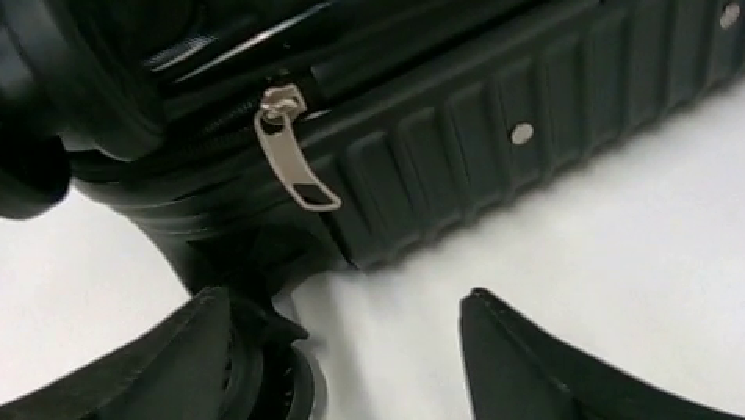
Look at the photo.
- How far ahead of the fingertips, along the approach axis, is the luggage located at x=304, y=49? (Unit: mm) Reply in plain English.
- The fingertips would draw even with the luggage located at x=304, y=49 after a forward move of 69mm.
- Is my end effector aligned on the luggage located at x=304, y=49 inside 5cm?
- yes
